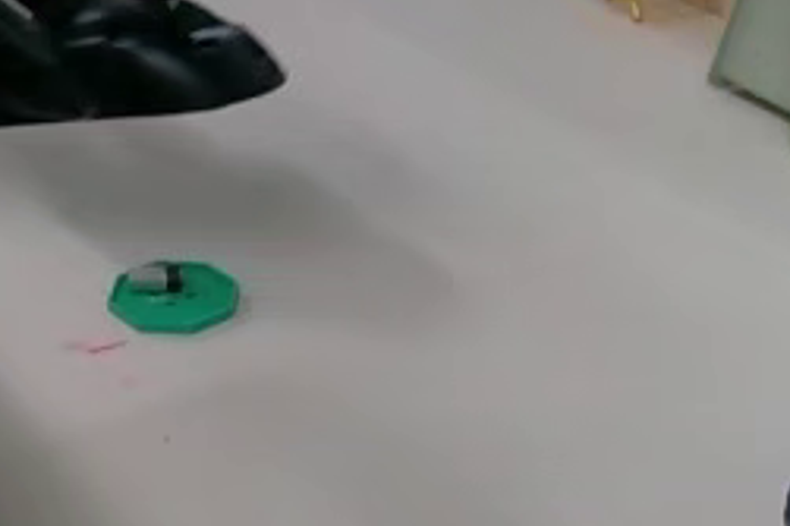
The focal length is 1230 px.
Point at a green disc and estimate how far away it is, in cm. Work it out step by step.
Position in the image: (177, 291)
Opposite edges: (108, 299), (237, 299)
Size in pixels = 237 - 108 = 129 px
Physical size ≈ 4.6 cm
Distance = focal length * physical size / size in pixels = 1230 * 4.6 / 129 = 43.9 cm
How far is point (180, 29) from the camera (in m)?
0.40
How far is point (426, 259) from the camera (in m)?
0.47
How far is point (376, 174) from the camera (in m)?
0.53
